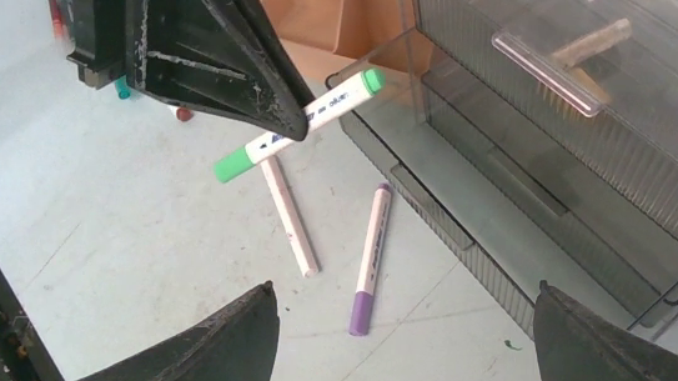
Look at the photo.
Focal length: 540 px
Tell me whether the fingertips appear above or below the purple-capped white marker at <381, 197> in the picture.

below

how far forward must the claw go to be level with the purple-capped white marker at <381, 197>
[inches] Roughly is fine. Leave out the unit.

8

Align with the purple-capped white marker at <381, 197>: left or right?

left

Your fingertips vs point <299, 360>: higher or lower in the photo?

higher

